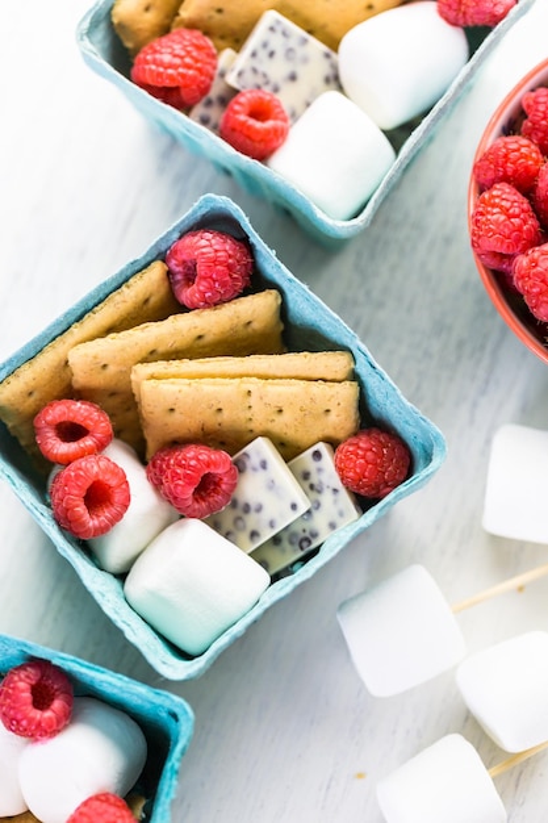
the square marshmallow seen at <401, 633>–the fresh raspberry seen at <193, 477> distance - 7.8 cm
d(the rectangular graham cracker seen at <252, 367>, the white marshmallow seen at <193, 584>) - 6.2 cm
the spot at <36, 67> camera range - 56.3 cm
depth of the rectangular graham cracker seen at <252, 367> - 50.3 cm
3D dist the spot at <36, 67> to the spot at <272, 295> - 11.9 cm
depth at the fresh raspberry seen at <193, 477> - 49.4 cm
